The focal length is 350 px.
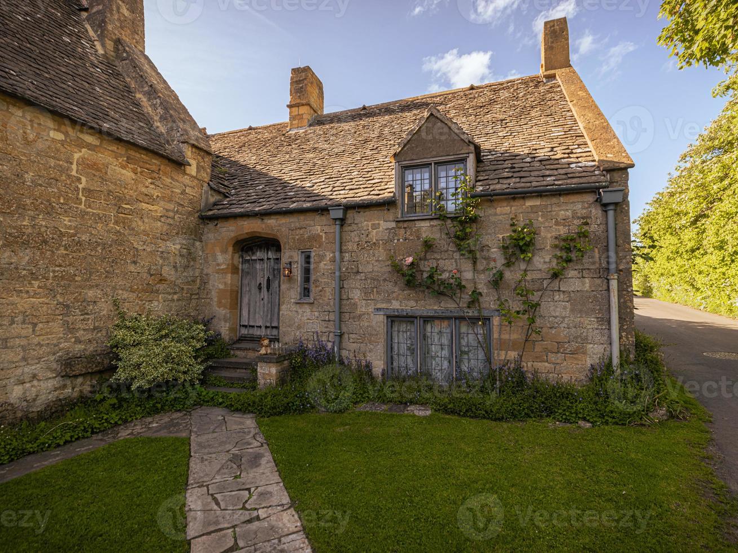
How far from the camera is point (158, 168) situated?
8272 millimetres

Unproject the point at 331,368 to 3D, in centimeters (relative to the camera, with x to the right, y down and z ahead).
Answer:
(-82, 203, 779)

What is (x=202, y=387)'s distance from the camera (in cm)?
748

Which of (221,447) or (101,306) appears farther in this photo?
(101,306)

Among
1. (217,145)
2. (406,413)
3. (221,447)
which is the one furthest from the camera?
(217,145)

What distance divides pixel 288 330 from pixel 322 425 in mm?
3104

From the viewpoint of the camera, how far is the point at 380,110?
12965 millimetres

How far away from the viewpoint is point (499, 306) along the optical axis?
706cm

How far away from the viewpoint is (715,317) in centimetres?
1794

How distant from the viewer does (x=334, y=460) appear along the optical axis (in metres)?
4.74

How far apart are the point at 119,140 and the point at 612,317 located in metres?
10.3

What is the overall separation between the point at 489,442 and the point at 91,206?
834 cm

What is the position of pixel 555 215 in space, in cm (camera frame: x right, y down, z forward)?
(366, -120, 690)

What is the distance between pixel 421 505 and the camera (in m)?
3.77

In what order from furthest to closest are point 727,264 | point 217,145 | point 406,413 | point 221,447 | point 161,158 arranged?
point 727,264 > point 217,145 > point 161,158 > point 406,413 > point 221,447

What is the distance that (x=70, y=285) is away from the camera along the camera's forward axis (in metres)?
6.53

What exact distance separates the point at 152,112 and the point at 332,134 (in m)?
5.37

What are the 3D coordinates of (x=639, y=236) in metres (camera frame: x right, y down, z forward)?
(24.34, -3.60, 31.72)

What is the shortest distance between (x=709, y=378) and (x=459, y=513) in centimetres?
810

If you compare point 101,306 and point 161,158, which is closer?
point 101,306

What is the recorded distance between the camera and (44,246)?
6173mm

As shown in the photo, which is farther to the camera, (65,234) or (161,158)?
(161,158)

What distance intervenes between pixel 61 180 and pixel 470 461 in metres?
8.32
